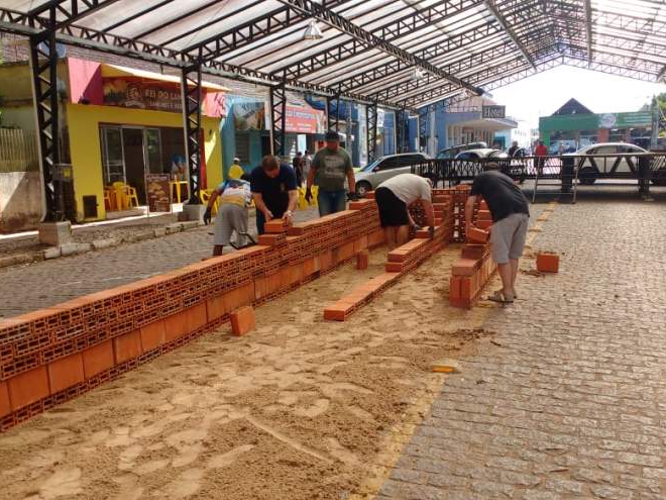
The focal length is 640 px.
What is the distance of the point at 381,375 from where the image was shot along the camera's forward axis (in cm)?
469

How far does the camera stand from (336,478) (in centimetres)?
325

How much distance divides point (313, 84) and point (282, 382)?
852 inches

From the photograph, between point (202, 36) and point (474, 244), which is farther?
point (202, 36)

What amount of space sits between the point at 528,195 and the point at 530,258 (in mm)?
12958

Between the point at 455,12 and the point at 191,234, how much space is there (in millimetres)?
12663

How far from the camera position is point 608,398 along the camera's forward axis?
4.22m

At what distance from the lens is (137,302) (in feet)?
16.8

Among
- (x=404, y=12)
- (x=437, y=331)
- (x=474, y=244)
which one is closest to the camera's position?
(x=437, y=331)

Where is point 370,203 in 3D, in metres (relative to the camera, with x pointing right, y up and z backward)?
(0.64, 0.79, -10.76)

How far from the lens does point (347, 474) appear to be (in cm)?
329

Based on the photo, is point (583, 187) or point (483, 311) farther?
point (583, 187)

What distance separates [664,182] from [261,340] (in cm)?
2070

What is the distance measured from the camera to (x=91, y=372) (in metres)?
4.65

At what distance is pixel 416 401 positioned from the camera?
4221 millimetres

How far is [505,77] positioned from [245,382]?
139 ft

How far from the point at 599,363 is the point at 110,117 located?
1612 centimetres

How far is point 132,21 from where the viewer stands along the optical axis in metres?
13.9

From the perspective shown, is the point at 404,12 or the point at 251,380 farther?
the point at 404,12

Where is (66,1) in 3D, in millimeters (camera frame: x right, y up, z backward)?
(-5046, 4697, -12107)

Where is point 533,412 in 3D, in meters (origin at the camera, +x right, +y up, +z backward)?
(1.27, -1.03, -4.01)

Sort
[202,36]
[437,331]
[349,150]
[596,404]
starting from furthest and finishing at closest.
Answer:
[349,150], [202,36], [437,331], [596,404]

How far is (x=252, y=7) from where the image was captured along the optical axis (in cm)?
1580
